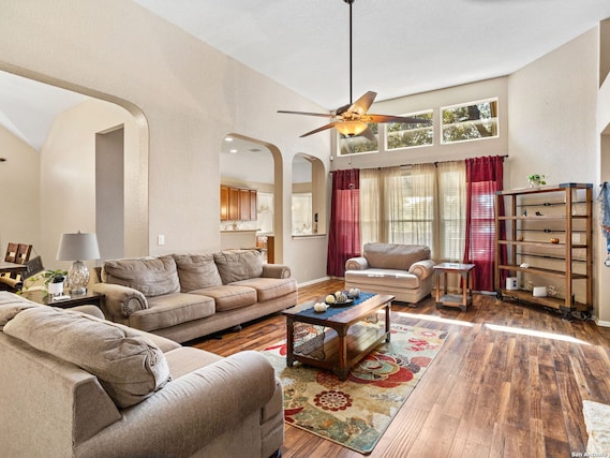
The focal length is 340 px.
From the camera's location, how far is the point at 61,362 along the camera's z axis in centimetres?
124

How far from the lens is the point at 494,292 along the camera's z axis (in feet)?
18.3

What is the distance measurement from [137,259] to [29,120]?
4.92 metres

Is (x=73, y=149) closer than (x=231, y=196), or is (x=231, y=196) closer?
(x=73, y=149)

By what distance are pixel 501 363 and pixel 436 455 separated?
1546 mm

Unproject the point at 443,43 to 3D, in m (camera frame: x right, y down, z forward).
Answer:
(1.88, -2.51, 4.48)

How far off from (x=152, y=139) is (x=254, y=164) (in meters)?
6.06

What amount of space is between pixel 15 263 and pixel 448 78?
7339 millimetres

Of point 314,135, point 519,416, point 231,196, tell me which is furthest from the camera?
point 231,196

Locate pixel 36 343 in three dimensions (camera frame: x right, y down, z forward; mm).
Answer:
(-1002, 430, 1313)

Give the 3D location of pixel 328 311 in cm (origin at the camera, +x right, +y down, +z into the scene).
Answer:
(22, 74, 301)

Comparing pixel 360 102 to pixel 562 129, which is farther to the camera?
pixel 562 129

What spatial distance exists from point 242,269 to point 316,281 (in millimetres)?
2627

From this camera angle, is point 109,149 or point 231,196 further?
point 231,196

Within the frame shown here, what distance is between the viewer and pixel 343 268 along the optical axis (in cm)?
714

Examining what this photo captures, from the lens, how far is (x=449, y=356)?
313cm

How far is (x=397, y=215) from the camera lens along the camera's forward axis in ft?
21.5

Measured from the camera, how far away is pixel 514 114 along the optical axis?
542 cm

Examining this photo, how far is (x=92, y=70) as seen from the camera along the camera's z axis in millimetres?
3401

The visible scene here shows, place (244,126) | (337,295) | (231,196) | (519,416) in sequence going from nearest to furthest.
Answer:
(519,416) < (337,295) < (244,126) < (231,196)

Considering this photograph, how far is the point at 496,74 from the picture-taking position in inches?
216

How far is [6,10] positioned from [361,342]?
13.6 feet

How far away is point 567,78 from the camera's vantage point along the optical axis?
457 cm
